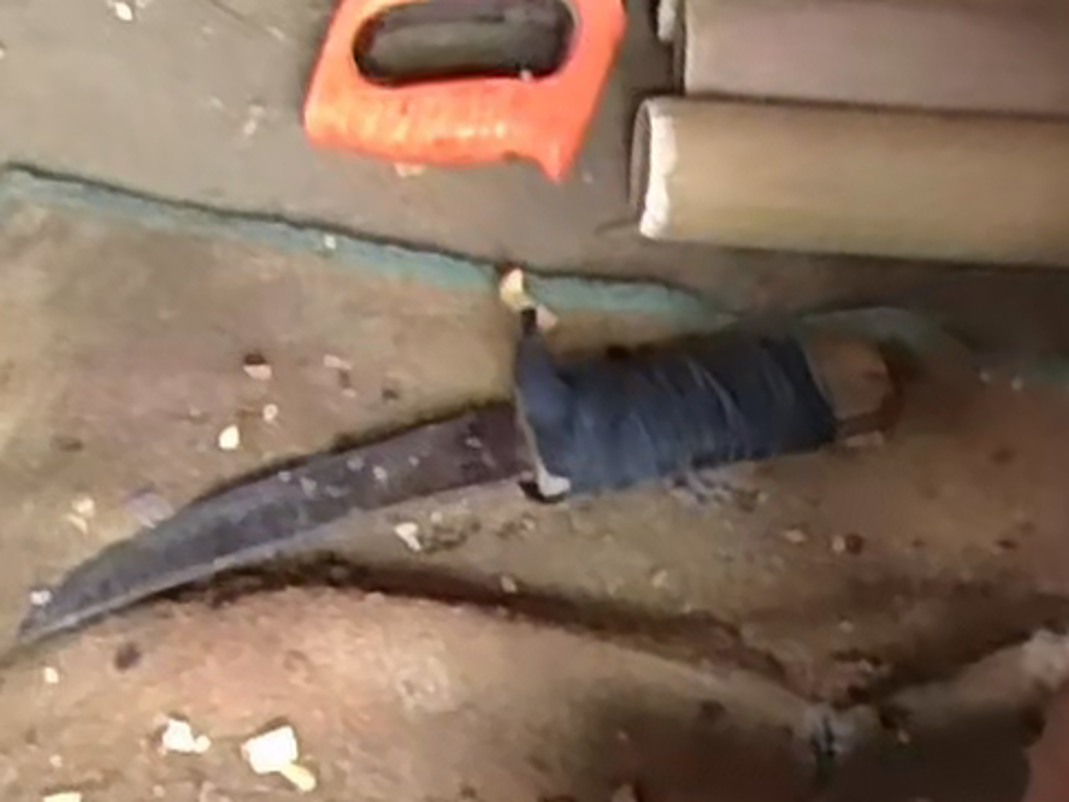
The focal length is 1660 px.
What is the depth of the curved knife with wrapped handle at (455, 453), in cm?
56.3
